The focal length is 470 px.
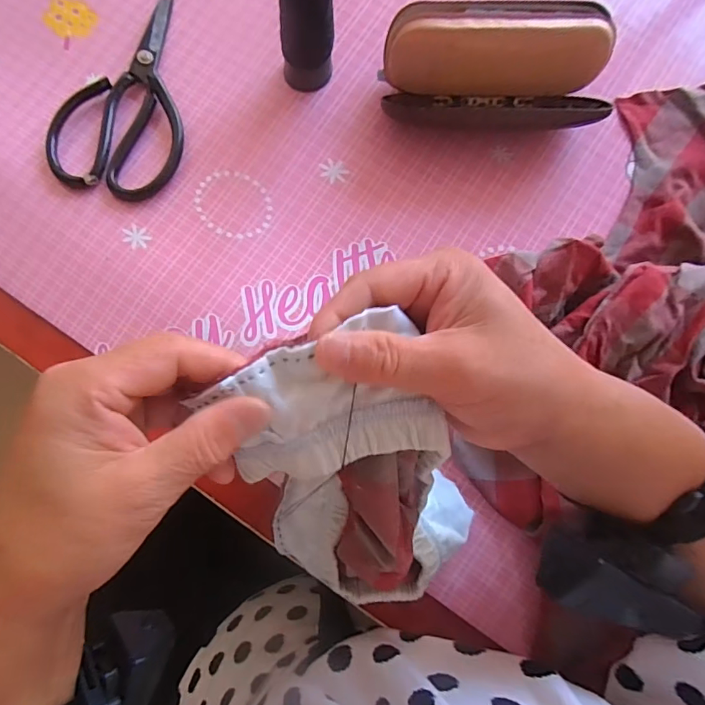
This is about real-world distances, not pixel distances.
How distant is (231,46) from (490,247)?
273 mm

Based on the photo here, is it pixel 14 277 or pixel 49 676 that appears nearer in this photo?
pixel 49 676

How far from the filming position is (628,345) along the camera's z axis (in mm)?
315

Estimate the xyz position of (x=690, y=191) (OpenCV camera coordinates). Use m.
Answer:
(0.244, -0.118, 0.392)

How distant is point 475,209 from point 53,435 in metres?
0.331

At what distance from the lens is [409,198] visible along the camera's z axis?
0.376 meters

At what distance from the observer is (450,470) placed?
0.332 m

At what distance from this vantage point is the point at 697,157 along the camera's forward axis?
39.9cm

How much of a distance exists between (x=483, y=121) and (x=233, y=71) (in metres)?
0.207

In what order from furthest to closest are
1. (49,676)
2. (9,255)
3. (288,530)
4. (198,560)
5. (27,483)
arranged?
(198,560) > (9,255) > (288,530) > (49,676) > (27,483)

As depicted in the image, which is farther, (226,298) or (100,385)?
(226,298)

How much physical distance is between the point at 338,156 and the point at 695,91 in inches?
10.68

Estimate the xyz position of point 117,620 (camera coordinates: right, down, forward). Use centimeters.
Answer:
(-12.3, 13.9, 22.5)

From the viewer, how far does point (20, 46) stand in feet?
1.247

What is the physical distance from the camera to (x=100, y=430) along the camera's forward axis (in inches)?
6.10

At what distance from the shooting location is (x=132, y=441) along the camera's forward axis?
6.51 inches

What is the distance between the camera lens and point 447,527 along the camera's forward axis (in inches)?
12.01

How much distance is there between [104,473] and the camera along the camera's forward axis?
15.3cm

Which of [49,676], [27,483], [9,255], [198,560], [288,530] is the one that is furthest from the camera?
[198,560]

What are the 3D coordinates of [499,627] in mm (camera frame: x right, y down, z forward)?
(94, 182, 322)

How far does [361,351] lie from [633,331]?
0.702ft

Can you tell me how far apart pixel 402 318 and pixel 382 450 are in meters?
0.056

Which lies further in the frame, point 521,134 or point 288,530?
point 521,134
